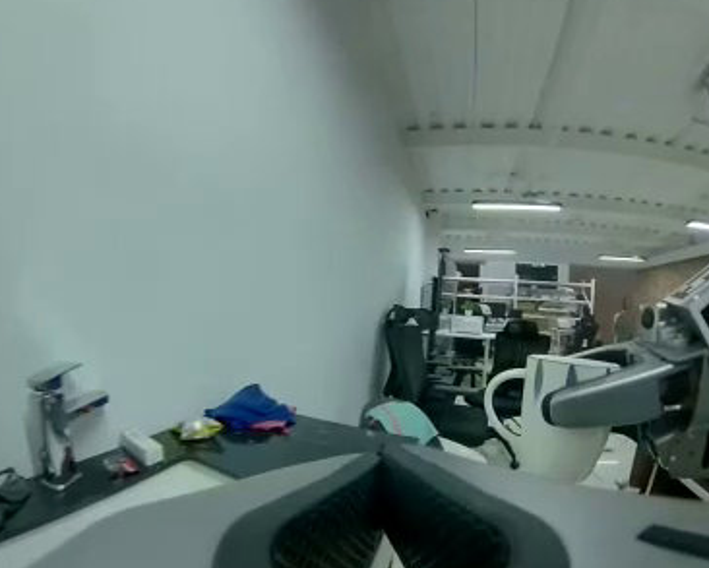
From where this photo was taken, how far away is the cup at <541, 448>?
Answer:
About 165 mm.
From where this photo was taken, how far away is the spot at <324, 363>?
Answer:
About 1304 mm.
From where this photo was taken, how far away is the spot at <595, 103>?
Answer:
About 1821 mm.
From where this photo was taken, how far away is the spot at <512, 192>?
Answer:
About 4014 mm.
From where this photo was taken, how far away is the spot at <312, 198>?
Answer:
About 1162 mm.
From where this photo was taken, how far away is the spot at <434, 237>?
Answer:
About 4761 mm.
